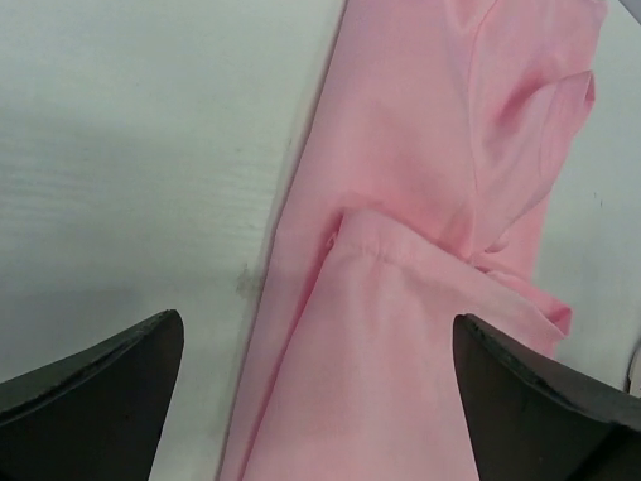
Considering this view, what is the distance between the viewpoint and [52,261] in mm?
166

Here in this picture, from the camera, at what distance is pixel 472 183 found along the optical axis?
26.7cm

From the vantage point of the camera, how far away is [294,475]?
0.221 meters

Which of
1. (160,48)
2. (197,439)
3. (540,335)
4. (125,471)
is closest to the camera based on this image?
(125,471)

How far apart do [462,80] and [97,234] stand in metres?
0.198

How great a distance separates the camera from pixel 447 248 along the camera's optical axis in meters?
0.273

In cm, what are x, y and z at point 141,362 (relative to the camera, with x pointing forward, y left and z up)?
(11.8, 4.3, -2.9)

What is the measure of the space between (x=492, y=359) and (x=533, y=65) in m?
0.258

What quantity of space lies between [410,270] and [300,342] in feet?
0.212

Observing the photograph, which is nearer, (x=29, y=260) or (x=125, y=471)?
(x=125, y=471)

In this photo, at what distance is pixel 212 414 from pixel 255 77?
142 mm

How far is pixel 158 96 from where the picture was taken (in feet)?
0.604

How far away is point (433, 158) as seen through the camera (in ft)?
0.832

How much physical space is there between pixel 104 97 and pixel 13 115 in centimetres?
2.8

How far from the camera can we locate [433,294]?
253mm

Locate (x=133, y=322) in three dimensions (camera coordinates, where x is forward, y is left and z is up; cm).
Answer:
(18.5, 6.9, -3.1)

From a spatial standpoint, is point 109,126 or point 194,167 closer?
point 109,126

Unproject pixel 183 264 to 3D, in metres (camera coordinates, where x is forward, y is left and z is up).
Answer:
(0.195, 0.053, -0.010)

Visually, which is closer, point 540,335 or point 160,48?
point 160,48

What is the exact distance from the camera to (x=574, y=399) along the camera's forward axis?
0.080 m

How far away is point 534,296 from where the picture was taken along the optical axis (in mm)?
334

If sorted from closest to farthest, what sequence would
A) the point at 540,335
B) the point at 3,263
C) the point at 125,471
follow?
the point at 125,471, the point at 3,263, the point at 540,335

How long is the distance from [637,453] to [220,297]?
0.170 metres
